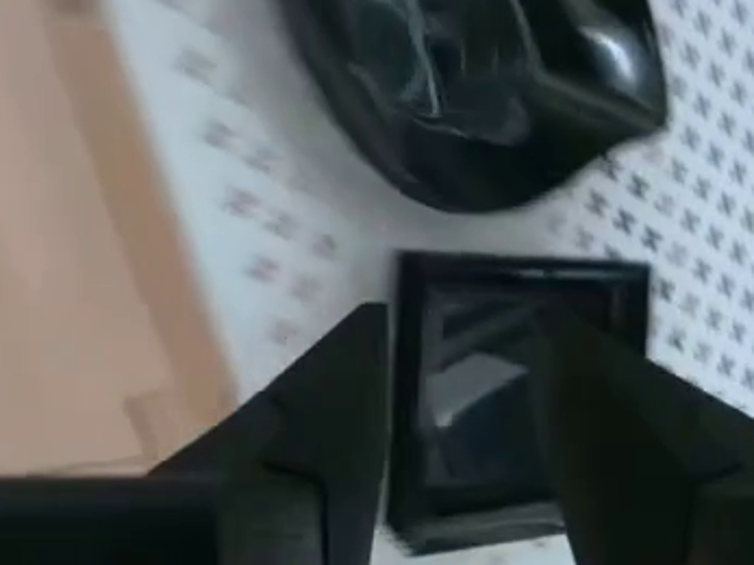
| the small square black dish at (470, 498) approach-axis distance ahead of gripper (millimeters) | 29 |
| the small square black dish at (470, 498) sideways distance from gripper (millimeters; positive means right) | 7 |
| Aim at the small square black dish at (470, 498) image vertical direction | down |
